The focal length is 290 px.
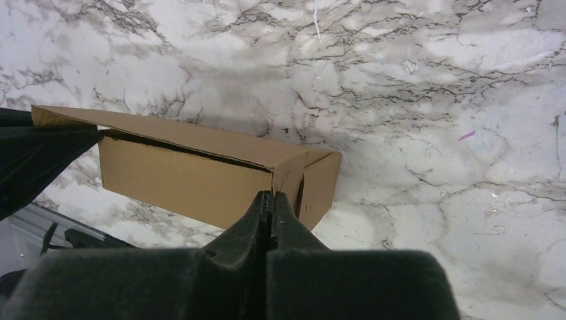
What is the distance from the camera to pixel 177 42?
0.291 meters

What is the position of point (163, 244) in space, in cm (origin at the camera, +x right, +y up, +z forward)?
(-16.5, -11.2, 39.0)

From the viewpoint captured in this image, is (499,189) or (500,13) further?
(499,189)

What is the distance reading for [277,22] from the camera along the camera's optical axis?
0.801 ft

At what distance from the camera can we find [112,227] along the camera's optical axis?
430 millimetres

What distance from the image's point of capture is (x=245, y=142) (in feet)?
0.664

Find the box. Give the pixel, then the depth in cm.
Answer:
(179, 177), 20.7 cm

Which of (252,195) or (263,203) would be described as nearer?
(263,203)

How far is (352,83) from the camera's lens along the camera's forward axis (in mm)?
233

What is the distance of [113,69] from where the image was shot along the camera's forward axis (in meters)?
0.339

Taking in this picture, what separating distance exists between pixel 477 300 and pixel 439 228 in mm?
70

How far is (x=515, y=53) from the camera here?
7.32 inches

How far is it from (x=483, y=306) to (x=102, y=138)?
34.1 cm

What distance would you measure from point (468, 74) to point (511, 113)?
0.039 meters

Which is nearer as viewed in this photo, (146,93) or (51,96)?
(146,93)

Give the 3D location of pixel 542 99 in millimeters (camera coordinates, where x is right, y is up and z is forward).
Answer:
(168, 41, 187)

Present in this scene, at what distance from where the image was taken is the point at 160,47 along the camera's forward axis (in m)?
0.302

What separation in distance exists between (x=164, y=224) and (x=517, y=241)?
1.218 ft
